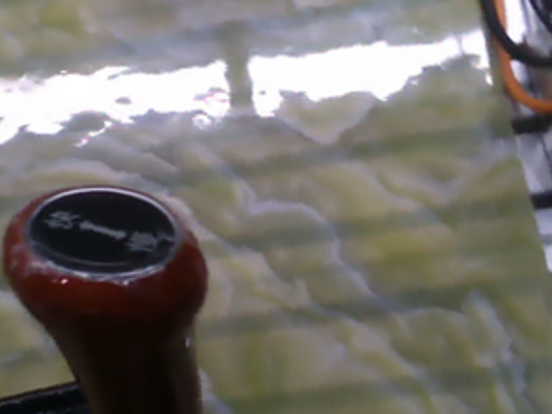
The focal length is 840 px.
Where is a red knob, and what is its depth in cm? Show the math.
Location: (101, 258)
Edges: (64, 355), (206, 271)
Apparent size = √((206 - 64)² + (355 - 271)²) = 165 px
Real size ≈ 3.7 cm
Depth = focal length · real size / apparent size = 840 · 3.7 / 165 = 18.8 cm
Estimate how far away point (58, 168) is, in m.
0.437
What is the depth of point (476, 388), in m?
0.390
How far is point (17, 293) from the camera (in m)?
0.187
